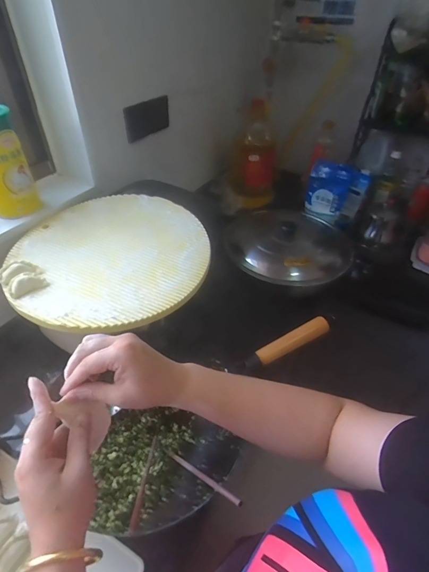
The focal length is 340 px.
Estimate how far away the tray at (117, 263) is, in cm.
68.2
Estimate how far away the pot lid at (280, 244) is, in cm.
88.8
